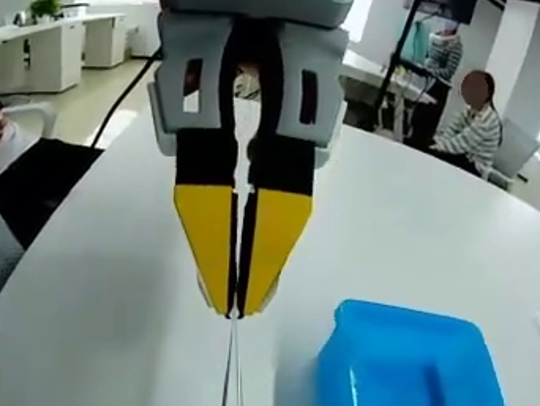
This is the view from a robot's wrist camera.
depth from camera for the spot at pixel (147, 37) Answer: 381.3 centimetres, roughly.
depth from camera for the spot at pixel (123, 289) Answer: 21.4 centimetres, roughly.
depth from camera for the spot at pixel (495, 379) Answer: 16.1 centimetres, roughly.
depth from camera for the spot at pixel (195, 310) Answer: 21.6 centimetres, roughly.
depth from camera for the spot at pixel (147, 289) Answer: 22.0 centimetres, roughly.
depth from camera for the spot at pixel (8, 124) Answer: 67.0 centimetres, roughly.
